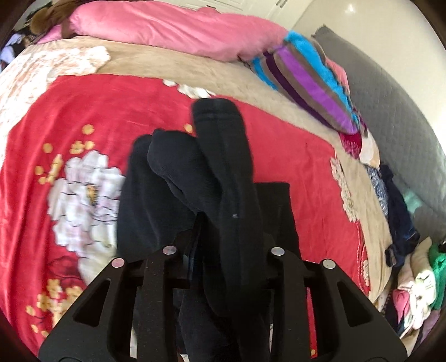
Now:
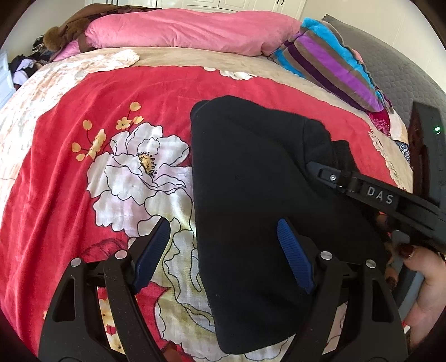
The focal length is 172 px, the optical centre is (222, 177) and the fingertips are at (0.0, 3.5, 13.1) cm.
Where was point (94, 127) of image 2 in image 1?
[53, 150]
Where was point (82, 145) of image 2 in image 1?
[44, 168]
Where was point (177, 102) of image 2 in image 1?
[125, 128]
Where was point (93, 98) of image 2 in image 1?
[54, 117]
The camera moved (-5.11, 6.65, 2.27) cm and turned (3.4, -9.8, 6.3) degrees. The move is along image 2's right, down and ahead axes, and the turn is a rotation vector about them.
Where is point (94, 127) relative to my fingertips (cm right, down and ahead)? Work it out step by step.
In image 1: (53, 150)
Lens distortion: too large to triangulate
Estimated depth ≈ 18.2 cm
Right of the camera ≈ -17.9 cm
Down from the camera ≈ -6.9 cm
From the fingertips = (right, down, depth) - fingertips = (-17.9, -6.9, 18.2) - (0.0, 3.5, 13.1) = (-17.9, -10.4, 5.1) cm
Is that point where the fingertips would close? no
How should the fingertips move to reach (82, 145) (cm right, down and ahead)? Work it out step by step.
In image 1: (44, 168)
Lens distortion: too large to triangulate
Estimated depth ≈ 16.7 cm
Right of the camera ≈ -18.3 cm
Down from the camera ≈ -4.2 cm
From the fingertips = (right, down, depth) - fingertips = (-18.3, -4.2, 16.7) - (0.0, 3.5, 13.1) = (-18.3, -7.7, 3.6) cm
Is that point where the fingertips would close? no
